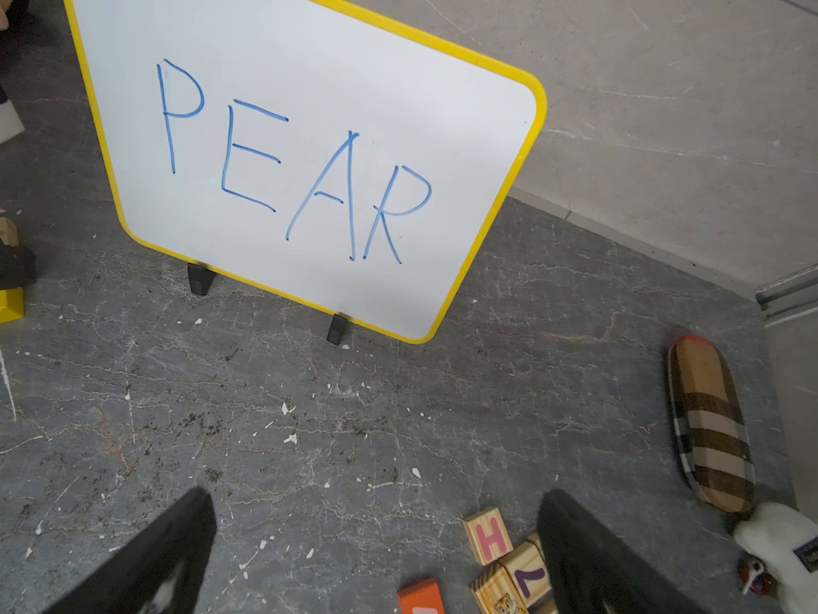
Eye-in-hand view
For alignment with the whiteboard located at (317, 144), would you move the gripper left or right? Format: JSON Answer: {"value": "left"}
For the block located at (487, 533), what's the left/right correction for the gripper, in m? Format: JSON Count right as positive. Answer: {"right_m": 0.08}
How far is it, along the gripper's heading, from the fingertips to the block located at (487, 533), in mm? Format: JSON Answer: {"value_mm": 112}
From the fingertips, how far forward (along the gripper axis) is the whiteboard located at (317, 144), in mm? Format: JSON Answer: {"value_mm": 193}
